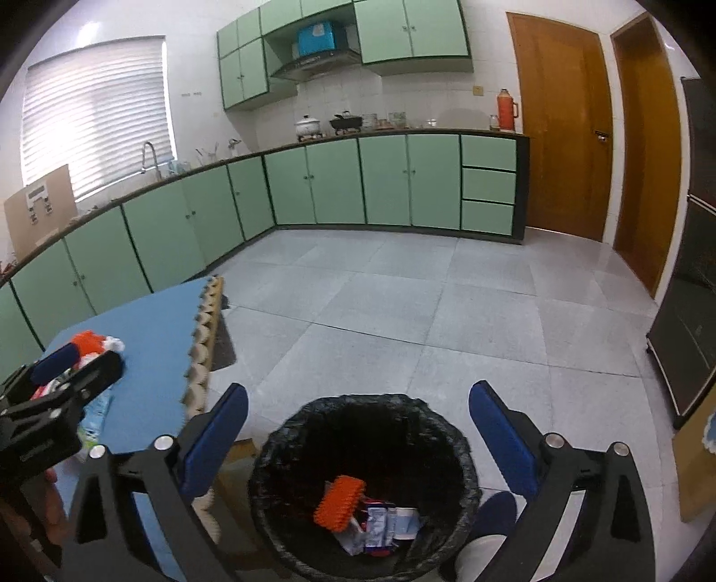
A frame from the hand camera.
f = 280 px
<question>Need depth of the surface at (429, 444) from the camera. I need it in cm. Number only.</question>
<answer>39.9</answer>
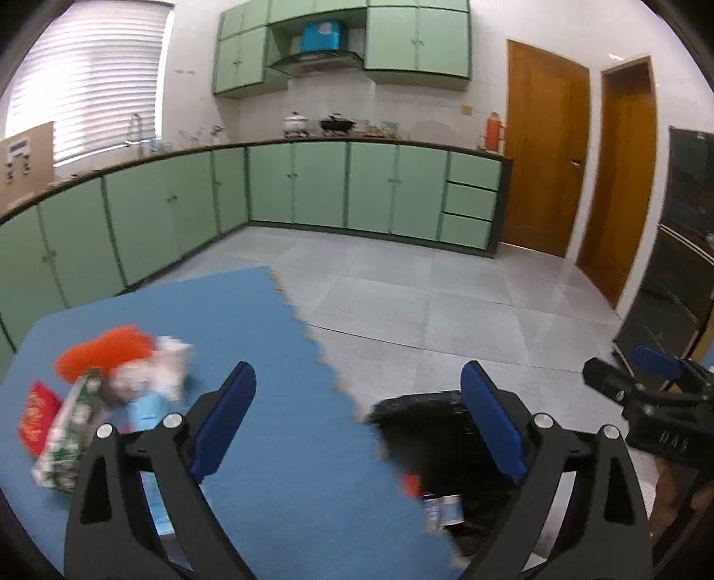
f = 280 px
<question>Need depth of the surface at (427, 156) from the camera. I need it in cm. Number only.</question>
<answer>172.0</answer>
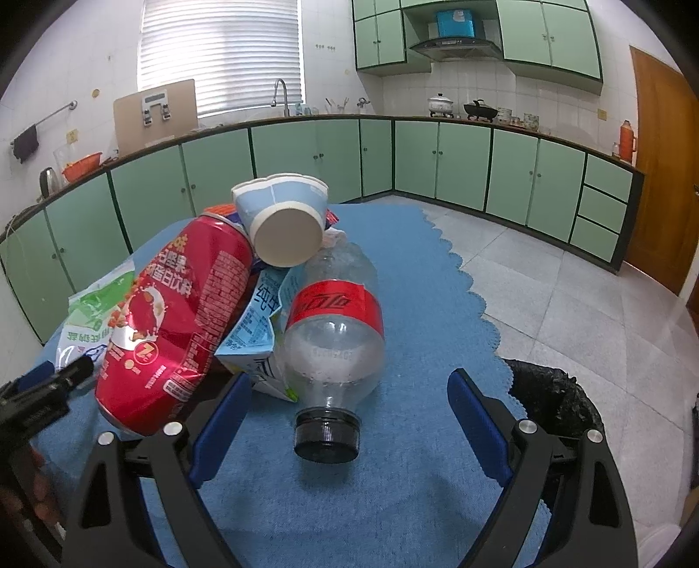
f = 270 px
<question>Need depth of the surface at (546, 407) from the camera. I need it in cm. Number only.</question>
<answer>35.8</answer>
